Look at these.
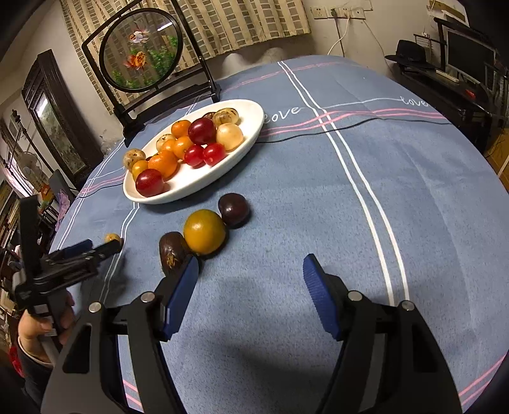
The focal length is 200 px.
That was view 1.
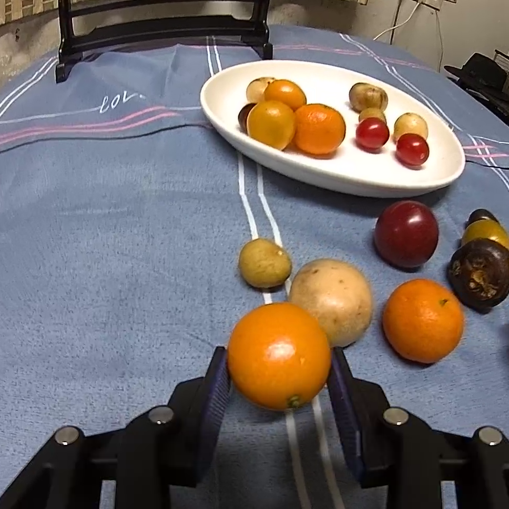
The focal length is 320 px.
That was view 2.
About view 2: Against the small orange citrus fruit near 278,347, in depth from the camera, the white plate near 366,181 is farther.
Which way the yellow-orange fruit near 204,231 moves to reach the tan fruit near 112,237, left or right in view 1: left.
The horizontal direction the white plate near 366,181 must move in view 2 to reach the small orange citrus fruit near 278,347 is left.
